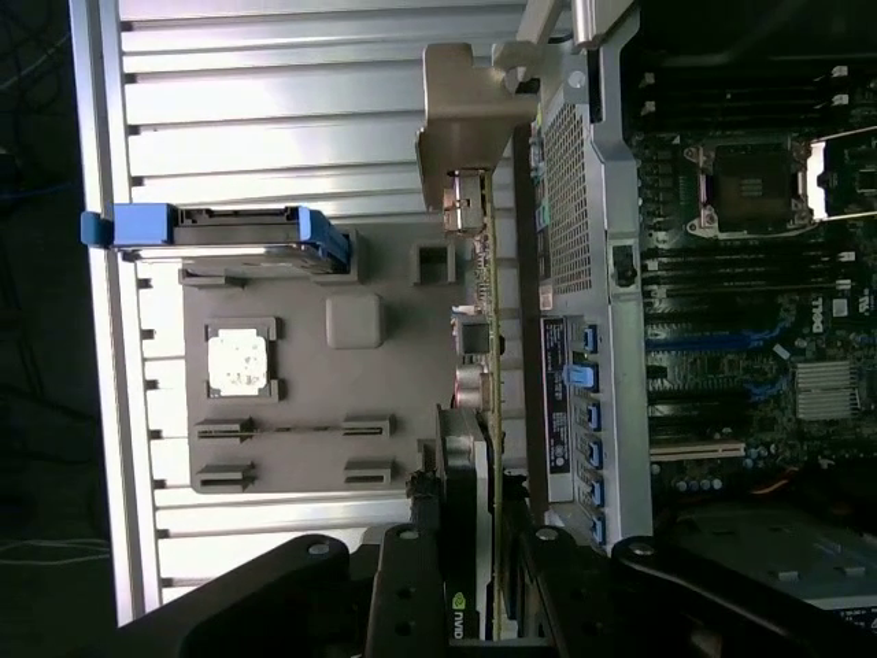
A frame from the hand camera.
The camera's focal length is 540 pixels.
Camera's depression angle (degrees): 88
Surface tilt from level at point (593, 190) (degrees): 86
